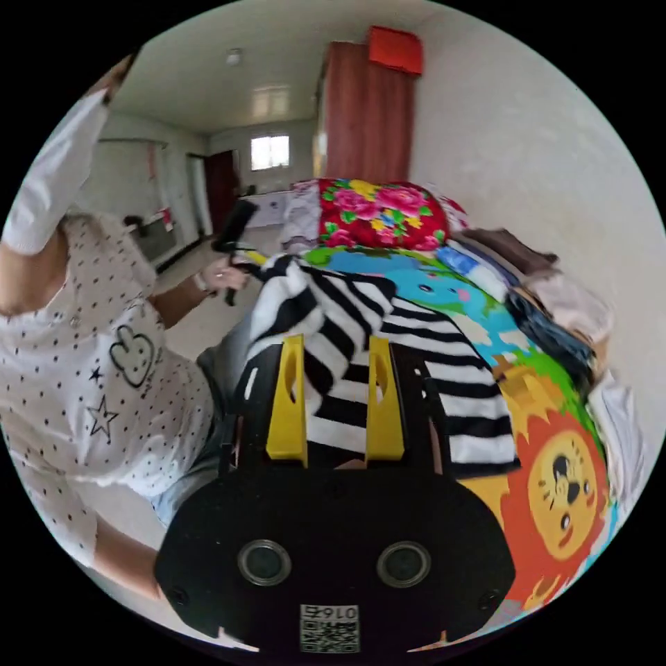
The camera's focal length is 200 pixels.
Prompt: At what distance from the camera does the point at <194, 209> appear? Give it in cm. Tell me briefly.
Response: About 301.2 centimeters from the camera.

Prompt: What's the distance between the point at <207, 420> and the point at <227, 354>? Give it in cm. Tell me briefly.
Response: I'd say 23.0 centimeters.

Prompt: Would you say the point at <450, 275> or the point at <429, 216> is farther from the camera? Tell me briefly.
Response: The farther one is the point at <429, 216>.

Prompt: Depth reading at the point at <227, 354>? Give it in cm. Tell me briefly.
Response: That's 59.9 centimeters.

Prompt: I need to know which of the point at <368, 270> and the point at <207, 420> is farther from the camera. Tell me briefly.
Response: The point at <368, 270> sits farther back.

Prompt: Range to the point at <341, 413>? Give it in cm. Tell me briefly.
Response: Roughly 28.6 centimeters from the viewpoint.

